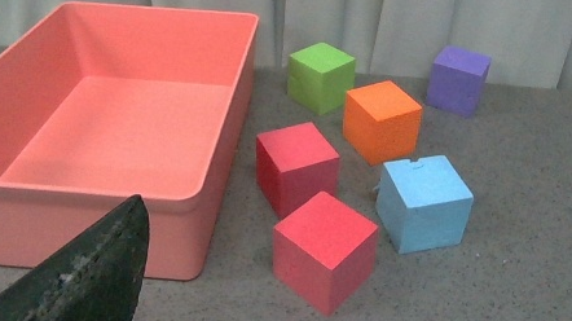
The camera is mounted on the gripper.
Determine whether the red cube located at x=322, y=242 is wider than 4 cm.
Yes
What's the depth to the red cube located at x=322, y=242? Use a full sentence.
The camera is separated from the red cube located at x=322, y=242 by 38.8 cm.
